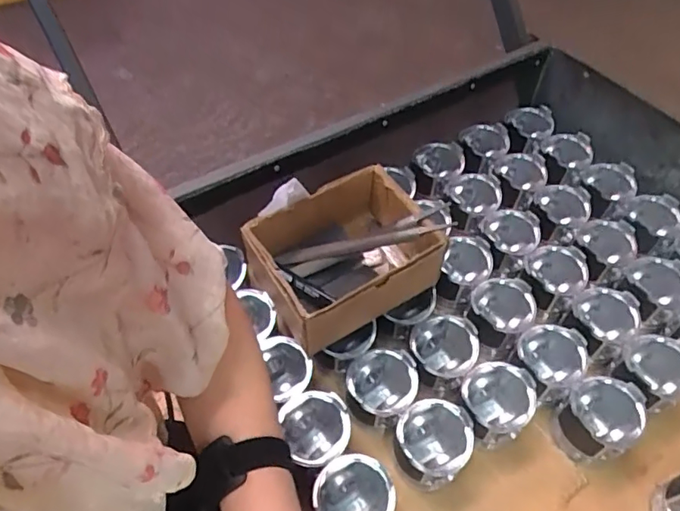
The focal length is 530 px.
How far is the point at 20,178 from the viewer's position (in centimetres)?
18.6

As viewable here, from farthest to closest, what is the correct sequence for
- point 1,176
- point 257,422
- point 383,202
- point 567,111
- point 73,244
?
point 567,111 > point 383,202 > point 257,422 > point 73,244 > point 1,176

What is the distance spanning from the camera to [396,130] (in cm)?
76.6

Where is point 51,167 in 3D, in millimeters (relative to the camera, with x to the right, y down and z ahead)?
(-108, -33, 197)

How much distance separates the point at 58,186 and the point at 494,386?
0.567 m

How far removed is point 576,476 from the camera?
2.066 feet

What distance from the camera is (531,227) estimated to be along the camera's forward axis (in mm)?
754

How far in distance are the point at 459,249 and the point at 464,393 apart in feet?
0.721

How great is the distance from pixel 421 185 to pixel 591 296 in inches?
11.92

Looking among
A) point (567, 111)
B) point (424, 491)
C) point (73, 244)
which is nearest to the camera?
point (73, 244)

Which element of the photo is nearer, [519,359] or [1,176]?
[1,176]

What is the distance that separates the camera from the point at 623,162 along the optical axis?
0.833 meters

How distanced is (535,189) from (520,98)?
175mm

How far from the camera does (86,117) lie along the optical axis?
0.227 m

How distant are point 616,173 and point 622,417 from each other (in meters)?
0.406

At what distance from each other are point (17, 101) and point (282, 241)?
1.552 feet

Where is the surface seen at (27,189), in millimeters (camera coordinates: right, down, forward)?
(-111, -23, 188)

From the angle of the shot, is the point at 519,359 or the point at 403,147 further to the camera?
the point at 403,147

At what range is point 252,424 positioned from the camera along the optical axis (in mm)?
367

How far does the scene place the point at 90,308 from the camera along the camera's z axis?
23.1 cm

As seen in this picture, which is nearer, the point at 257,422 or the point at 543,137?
the point at 257,422

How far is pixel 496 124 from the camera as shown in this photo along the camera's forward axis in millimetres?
876

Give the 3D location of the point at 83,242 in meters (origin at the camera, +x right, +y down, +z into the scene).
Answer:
(-0.102, -0.005, 0.211)
